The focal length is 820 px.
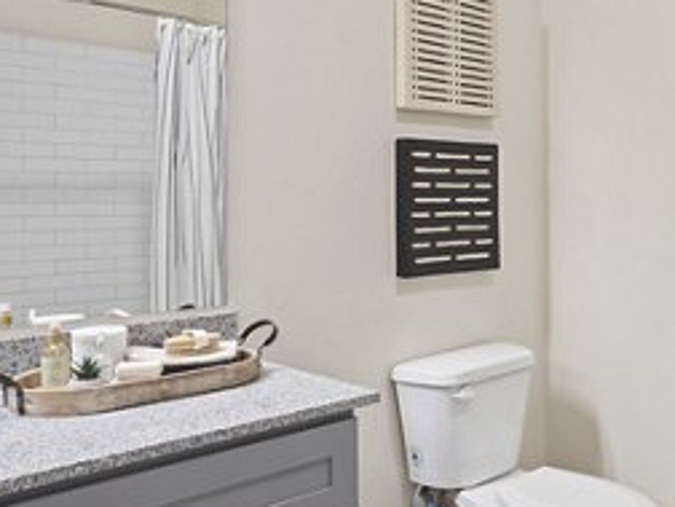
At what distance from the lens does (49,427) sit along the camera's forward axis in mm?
1480

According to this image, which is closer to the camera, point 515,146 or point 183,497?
point 183,497

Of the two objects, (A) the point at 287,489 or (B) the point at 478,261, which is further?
(B) the point at 478,261

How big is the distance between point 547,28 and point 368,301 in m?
1.18

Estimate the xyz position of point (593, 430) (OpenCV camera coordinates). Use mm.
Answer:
(870, 605, 2690)

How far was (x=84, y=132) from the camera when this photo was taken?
191 cm

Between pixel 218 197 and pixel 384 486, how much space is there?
0.97 meters

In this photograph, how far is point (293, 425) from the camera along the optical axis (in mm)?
1479

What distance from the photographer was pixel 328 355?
2.25 meters

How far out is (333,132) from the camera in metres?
2.24

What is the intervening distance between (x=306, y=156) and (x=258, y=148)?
0.14m

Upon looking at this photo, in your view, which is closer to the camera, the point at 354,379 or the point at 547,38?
the point at 354,379

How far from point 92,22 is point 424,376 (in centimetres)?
120

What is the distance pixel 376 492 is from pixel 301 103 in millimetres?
1103

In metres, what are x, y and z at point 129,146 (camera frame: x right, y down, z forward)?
(-0.45, -0.24, 1.96)

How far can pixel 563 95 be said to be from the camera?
2682 mm

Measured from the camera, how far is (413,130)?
2.41 m

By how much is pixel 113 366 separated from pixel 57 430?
0.80 feet

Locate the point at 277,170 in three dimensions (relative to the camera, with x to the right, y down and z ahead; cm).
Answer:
(-14, -21, 214)

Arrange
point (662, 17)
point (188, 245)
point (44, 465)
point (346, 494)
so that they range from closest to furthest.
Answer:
point (44, 465) < point (346, 494) < point (188, 245) < point (662, 17)

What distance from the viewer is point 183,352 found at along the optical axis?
1749 mm

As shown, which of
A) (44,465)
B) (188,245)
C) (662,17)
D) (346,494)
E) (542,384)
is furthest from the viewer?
(542,384)

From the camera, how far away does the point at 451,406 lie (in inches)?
89.0
